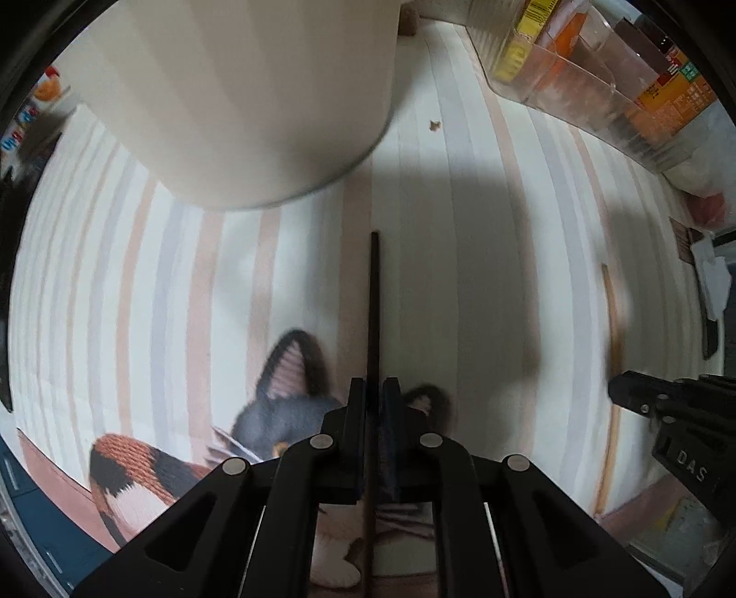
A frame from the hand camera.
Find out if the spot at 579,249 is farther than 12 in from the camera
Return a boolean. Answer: False
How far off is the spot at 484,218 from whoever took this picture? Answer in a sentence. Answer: The camera depth at the spot at 484,218 is 5.6 in.
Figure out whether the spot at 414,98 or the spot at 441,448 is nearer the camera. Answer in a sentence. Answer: The spot at 441,448 and the spot at 414,98 differ in depth, and the closer of them is the spot at 441,448.
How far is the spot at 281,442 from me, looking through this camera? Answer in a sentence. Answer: The depth of the spot at 281,442 is 5.0 in.
